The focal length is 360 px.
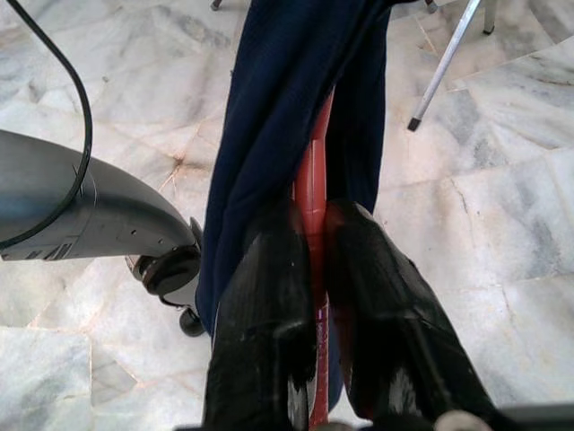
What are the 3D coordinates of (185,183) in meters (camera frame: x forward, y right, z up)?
(0.931, -0.266, 0.068)

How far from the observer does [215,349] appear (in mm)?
64

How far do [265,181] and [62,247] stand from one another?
0.229 m

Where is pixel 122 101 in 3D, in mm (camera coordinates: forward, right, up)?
(1090, -504, 329)

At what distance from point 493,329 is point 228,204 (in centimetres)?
76.1

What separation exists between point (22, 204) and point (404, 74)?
0.995 metres

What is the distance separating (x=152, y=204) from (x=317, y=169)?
0.894ft

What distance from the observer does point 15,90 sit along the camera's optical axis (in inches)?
45.92

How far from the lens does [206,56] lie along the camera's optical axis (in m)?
1.145

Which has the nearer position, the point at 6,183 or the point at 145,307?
the point at 6,183

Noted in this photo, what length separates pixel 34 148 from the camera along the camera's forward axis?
0.233 metres

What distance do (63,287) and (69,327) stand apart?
0.098 metres

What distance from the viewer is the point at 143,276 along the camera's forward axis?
370mm

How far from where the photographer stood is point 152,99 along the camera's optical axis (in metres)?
1.084

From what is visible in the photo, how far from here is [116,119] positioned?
105.9 cm

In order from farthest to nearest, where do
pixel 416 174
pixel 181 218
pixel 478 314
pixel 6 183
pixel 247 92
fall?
pixel 416 174, pixel 478 314, pixel 181 218, pixel 6 183, pixel 247 92

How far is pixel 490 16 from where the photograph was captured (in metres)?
1.003

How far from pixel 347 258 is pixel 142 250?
30.6 centimetres

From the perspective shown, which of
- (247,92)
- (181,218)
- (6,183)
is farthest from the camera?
(181,218)

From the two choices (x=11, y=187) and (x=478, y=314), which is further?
(x=478, y=314)

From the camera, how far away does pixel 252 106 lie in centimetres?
8.8

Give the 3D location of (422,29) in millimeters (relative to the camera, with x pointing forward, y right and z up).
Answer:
(1067, 404, 538)
